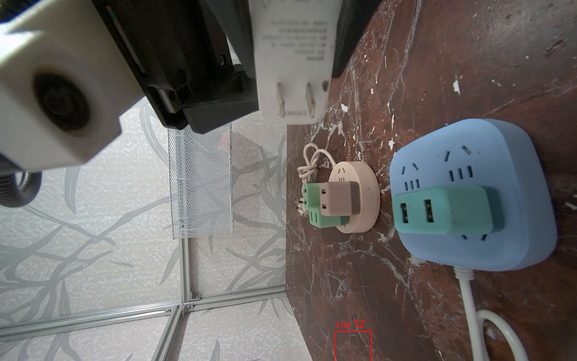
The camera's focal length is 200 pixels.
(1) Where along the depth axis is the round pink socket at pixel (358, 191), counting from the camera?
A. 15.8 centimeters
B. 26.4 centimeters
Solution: B.
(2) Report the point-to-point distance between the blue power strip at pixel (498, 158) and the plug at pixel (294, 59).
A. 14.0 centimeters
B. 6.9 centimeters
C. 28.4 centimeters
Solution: A.
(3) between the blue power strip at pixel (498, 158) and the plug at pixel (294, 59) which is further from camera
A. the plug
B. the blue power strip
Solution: B.
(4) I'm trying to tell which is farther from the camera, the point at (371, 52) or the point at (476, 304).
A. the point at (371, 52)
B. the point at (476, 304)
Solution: A.
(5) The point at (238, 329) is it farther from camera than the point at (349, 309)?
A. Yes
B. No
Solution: A.
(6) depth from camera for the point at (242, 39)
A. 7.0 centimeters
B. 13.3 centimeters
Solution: A.
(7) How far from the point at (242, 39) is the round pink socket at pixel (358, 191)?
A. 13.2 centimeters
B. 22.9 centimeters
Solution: B.
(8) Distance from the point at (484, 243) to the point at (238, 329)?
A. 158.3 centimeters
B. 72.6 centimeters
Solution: B.
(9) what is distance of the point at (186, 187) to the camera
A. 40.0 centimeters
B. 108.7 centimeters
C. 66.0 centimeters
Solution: C.
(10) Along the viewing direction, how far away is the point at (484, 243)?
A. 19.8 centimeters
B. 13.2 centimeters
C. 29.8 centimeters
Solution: B.
